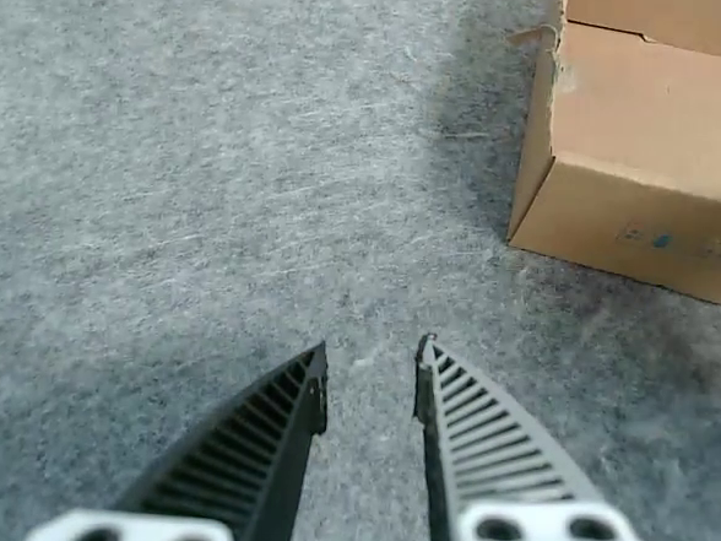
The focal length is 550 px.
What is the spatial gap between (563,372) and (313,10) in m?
0.213

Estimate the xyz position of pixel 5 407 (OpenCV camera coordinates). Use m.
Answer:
(-0.112, 0.043, 0.174)

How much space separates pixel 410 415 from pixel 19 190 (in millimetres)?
174

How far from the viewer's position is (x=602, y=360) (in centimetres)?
19.1

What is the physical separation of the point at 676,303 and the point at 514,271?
59 millimetres

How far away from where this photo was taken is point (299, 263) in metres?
0.206

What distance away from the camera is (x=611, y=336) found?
0.196 metres

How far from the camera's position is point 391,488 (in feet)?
0.546

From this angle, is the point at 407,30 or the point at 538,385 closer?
the point at 538,385

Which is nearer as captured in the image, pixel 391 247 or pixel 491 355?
pixel 491 355

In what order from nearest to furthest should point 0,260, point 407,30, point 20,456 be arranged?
point 20,456, point 0,260, point 407,30

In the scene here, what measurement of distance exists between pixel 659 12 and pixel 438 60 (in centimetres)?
10.8

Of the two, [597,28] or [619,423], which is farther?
[597,28]

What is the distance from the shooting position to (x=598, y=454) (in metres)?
0.174

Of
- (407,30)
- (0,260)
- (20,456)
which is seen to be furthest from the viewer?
(407,30)

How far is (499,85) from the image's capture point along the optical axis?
26.1 cm

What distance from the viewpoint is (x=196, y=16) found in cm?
27.7

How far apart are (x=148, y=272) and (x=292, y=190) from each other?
6.3cm

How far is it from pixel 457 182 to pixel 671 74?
125 millimetres

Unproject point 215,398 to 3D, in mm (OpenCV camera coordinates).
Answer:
(-47, 41, 178)

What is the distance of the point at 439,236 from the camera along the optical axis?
0.704 feet

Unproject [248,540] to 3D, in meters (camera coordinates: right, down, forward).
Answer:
(-0.016, 0.037, 0.077)

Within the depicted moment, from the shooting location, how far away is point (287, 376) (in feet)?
0.386
